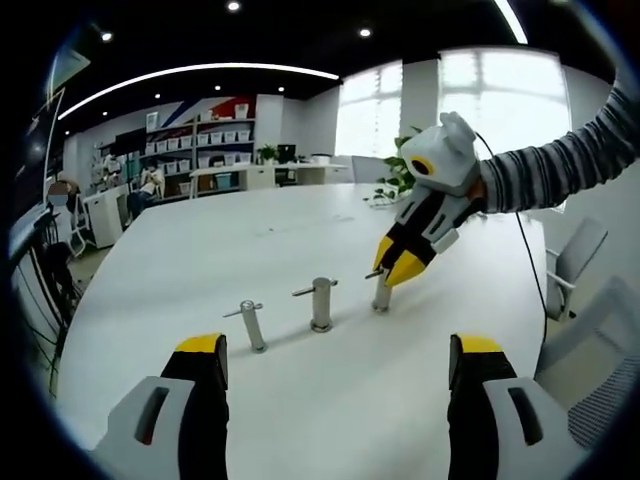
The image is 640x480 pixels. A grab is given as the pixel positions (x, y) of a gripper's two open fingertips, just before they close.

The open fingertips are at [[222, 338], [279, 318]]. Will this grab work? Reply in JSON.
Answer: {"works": true}

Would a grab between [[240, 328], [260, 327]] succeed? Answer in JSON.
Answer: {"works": false, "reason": "too_narrow"}

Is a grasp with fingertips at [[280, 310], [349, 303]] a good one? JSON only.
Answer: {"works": true}

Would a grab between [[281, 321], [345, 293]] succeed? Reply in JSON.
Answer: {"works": true}

